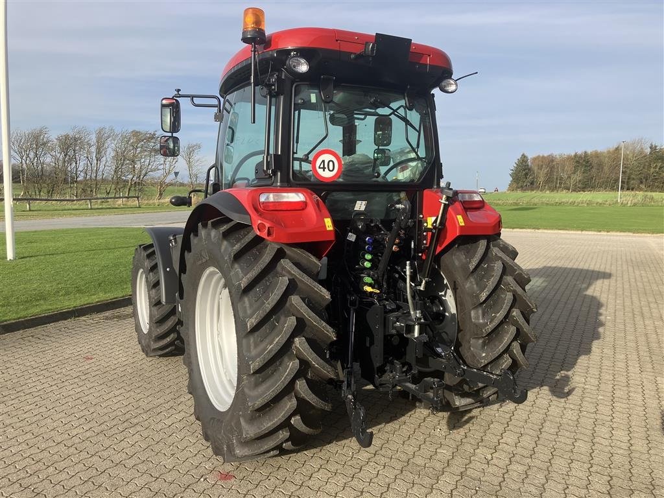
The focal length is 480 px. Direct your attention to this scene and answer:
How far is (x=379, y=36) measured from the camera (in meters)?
3.04

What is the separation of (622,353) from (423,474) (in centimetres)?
357

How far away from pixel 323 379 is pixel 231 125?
2.18m

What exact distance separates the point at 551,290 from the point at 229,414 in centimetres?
738

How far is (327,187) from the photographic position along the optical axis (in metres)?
3.21

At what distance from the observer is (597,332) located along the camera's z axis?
5.98 m

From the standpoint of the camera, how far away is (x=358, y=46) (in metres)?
3.04

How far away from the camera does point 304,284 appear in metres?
2.60

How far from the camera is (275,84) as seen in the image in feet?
9.98

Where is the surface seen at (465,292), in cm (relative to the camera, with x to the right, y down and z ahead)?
(90, 29, 322)

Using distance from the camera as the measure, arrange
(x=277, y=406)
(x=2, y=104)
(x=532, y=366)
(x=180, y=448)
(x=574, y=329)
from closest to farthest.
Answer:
1. (x=277, y=406)
2. (x=180, y=448)
3. (x=532, y=366)
4. (x=574, y=329)
5. (x=2, y=104)

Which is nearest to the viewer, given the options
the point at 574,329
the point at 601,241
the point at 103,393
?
the point at 103,393

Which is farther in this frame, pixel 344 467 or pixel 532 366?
pixel 532 366

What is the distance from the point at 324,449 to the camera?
303 cm

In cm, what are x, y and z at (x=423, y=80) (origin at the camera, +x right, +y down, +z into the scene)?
(67, -123, 348)

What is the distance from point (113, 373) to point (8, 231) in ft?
26.2

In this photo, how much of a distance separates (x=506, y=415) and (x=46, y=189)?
142 feet

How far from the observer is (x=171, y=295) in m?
4.46

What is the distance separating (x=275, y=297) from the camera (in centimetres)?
254

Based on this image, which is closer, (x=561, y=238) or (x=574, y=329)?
(x=574, y=329)

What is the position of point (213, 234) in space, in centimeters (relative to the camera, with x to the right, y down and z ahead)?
(-73, -9, 294)

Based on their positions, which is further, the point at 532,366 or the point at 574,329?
the point at 574,329

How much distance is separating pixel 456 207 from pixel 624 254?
13.1m
